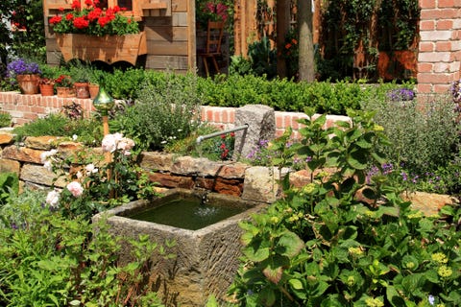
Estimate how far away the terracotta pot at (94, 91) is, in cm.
710.9
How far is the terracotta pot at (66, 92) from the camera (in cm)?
729.3
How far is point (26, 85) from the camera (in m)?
7.68
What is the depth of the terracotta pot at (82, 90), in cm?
715.2
